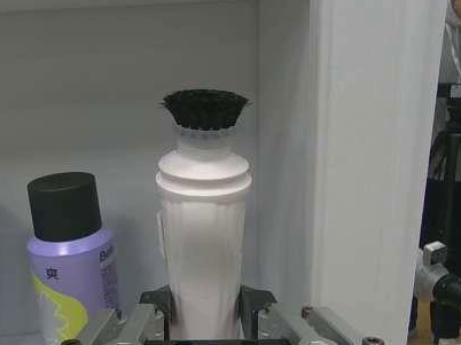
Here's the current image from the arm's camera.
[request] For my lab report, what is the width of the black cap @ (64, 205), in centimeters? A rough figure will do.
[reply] Around 3 cm.
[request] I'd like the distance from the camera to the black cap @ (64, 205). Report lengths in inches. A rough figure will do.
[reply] Around 9 in.
